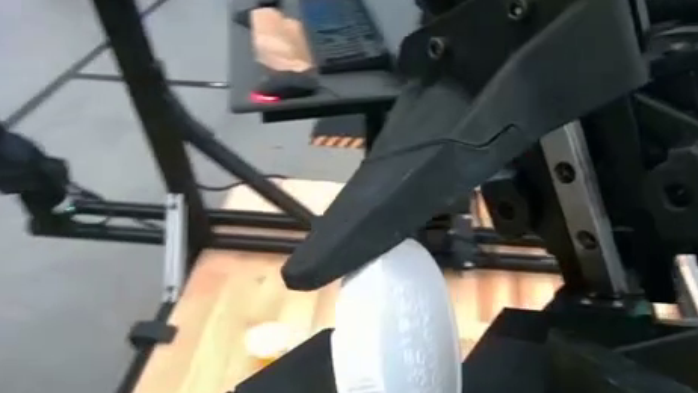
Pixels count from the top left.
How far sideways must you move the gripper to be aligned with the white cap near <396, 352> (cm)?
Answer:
left by 1.2cm
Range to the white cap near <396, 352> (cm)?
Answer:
8.1cm
